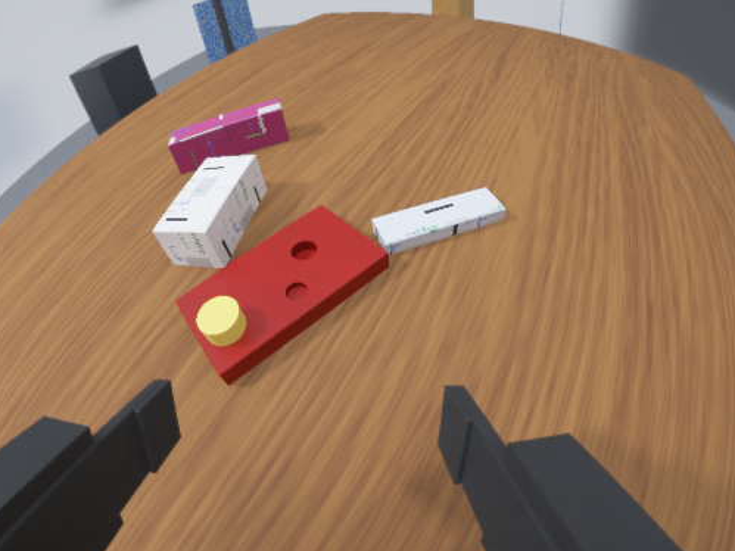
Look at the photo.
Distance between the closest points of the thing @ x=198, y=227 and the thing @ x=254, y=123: 5 centimeters
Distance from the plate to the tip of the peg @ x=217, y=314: 1 centimeter
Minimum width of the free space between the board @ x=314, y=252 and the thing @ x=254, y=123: 12 centimeters
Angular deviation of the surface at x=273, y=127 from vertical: 0 degrees
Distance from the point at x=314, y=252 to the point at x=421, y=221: 7 centimeters
